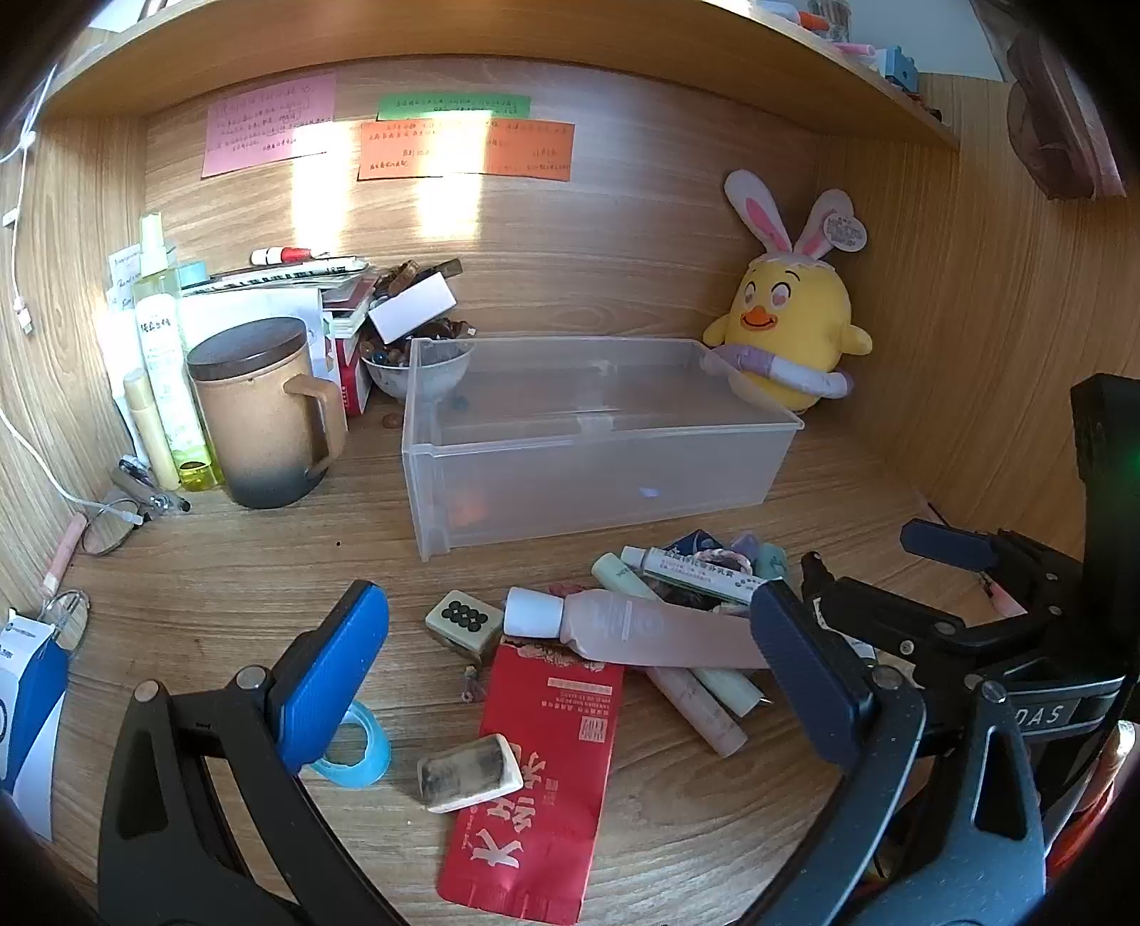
**When sorting by increasing size, is it an error if the white cap seen at (532,612) comes later than the translucent plastic bin seen at (619,435)?
A) yes B) no**
A

**Would placing the white cap seen at (532,612) require more free space than placing the translucent plastic bin seen at (619,435)?
A) yes B) no**
B

